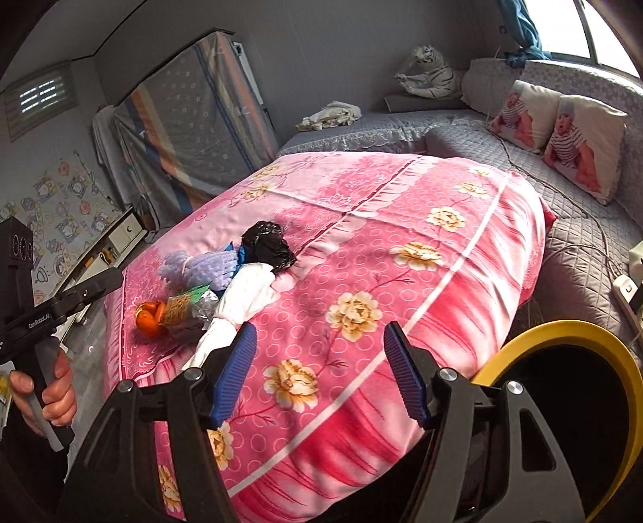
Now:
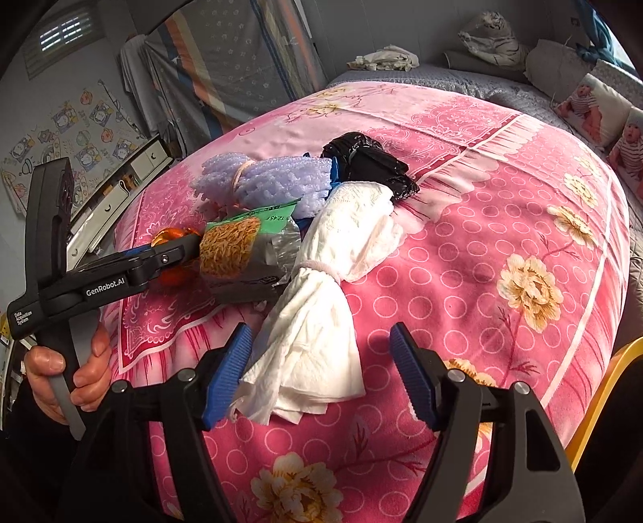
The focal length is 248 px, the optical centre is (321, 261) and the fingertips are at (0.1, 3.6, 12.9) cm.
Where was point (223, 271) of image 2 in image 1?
[176, 323]
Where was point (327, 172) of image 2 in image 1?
[232, 260]
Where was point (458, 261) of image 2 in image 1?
[307, 304]
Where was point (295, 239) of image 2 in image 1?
[215, 302]
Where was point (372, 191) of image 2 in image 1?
[257, 269]
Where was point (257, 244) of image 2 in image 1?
[188, 307]
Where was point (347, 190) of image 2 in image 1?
[243, 270]
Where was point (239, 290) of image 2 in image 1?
[188, 335]
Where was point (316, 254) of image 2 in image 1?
[221, 310]
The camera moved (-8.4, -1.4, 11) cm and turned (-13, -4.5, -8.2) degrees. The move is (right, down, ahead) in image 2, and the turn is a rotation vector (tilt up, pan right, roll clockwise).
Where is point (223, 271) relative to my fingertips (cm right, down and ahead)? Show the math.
In image 1: (176, 323)
Lens distortion: too large to triangulate
Depth by eye ~ 13.0 cm
Right of the camera ~ -5.4 cm
Down from the camera ~ 0.5 cm
Offset = (right, down, depth) - fingertips = (-5.4, 0.5, 13.0) - (0.1, 3.6, 12.9) = (-5.5, -3.1, 0.1) cm
Between the fingers? no
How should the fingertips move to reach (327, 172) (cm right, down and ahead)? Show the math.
In image 1: (232, 260)
Lens distortion: too large to triangulate
Depth by eye ~ 17.2 cm
Right of the camera ~ 0.4 cm
Down from the camera ~ -6.5 cm
Offset = (right, down, depth) - fingertips = (0.4, -6.5, 17.2) - (0.1, 3.6, 12.9) = (0.3, -10.1, 4.3) cm
Between the fingers? no
